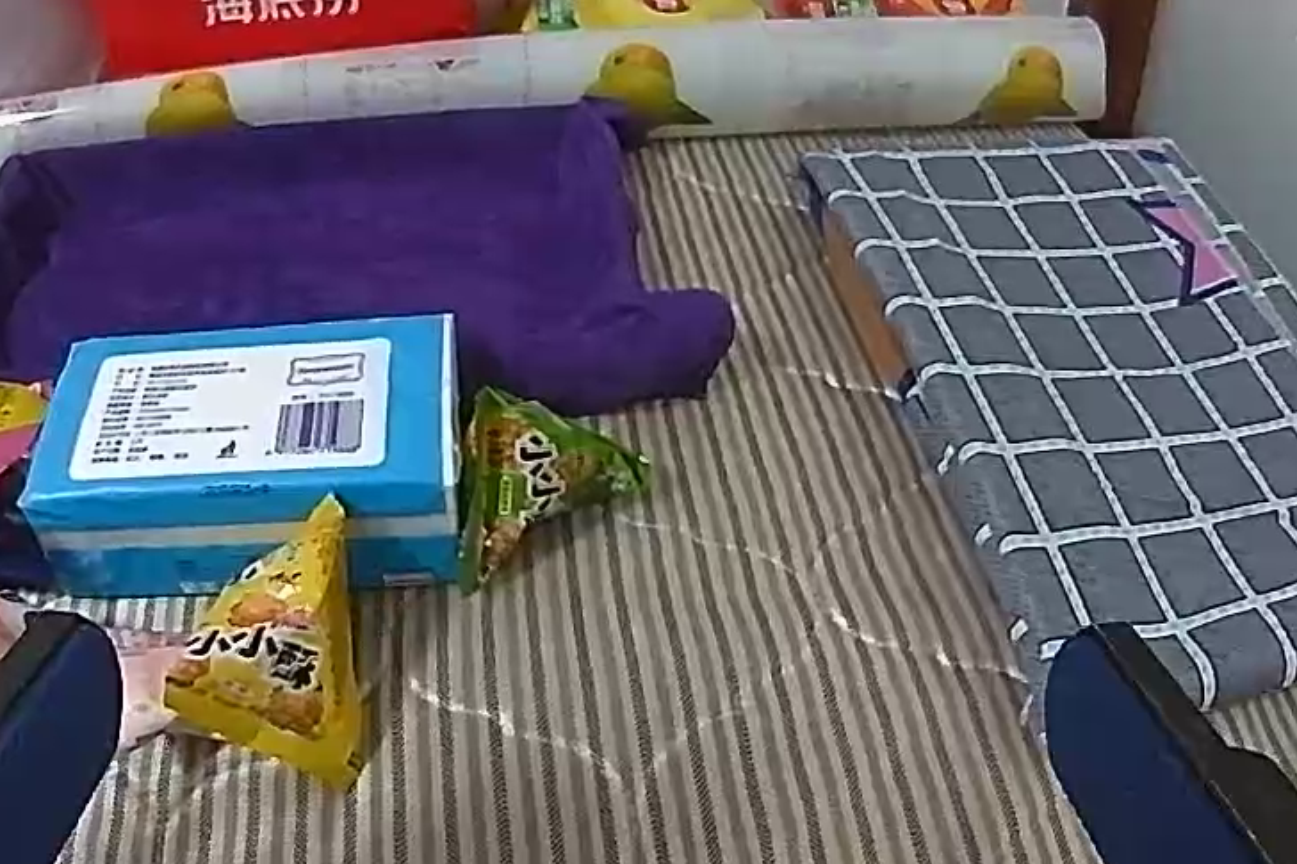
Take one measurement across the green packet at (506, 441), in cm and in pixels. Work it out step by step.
True size ≈ 5.1 cm
Opposite edges: (478, 393), (550, 518)
Apparent size = sqrt((550 - 478)^2 + (518 - 393)^2) = 144 px
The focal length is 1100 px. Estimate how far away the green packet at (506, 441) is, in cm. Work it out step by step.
Depth = focal length * true size / apparent size = 1100 * 5.1 / 144 = 39.0 cm
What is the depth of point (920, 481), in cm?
42.5
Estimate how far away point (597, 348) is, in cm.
44.0
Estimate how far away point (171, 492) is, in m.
0.350
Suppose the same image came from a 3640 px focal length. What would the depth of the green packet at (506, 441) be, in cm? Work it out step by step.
Depth = focal length * true size / apparent size = 3640 * 5.1 / 144 = 128.9 cm
